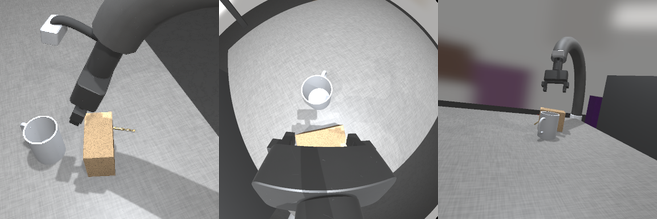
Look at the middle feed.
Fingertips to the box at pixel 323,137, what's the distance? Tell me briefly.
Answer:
It's 9.3 cm.
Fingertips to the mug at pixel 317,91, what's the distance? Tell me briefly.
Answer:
It's 22.7 cm.
